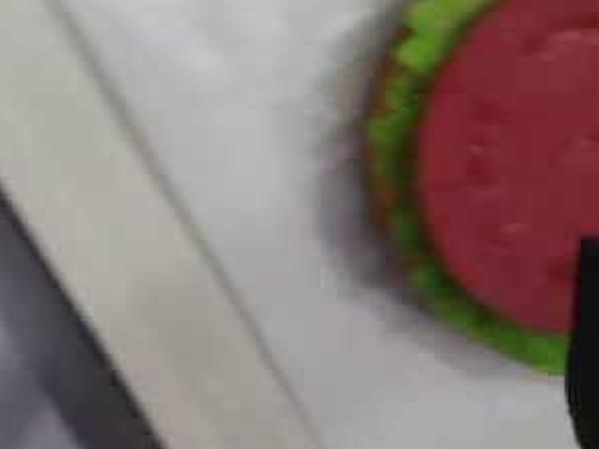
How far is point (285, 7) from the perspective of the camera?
0.233 m

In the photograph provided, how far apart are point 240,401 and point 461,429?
0.060m

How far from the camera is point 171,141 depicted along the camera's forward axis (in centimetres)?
23.7

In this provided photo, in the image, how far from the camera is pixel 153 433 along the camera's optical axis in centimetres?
26.0

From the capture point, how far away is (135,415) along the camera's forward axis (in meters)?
0.258

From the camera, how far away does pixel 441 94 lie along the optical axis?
21.8 cm

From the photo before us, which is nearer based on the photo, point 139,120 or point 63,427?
point 139,120

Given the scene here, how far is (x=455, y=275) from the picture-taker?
0.232 m

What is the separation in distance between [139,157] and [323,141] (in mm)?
46

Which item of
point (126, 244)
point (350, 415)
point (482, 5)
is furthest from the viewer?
point (350, 415)

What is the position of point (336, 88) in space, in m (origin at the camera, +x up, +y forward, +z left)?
(0.033, 0.242, -0.009)

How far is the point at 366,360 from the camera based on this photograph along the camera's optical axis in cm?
26.5

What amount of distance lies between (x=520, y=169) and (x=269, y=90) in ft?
0.202

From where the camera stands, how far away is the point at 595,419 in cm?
11.9

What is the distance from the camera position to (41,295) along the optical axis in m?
0.244

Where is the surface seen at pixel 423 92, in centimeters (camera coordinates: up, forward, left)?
(3.0, 22.4, -2.8)

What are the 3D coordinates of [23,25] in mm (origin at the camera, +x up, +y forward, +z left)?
(45, 221, 63)

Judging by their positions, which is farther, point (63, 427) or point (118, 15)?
point (63, 427)

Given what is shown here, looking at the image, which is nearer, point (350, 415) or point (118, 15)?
point (118, 15)

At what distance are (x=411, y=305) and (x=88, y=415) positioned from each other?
3.37 inches

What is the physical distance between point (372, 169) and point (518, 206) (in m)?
0.034

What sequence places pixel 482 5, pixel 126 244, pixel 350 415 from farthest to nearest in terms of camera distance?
pixel 350 415, pixel 126 244, pixel 482 5

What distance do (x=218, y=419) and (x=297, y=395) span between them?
0.069 feet
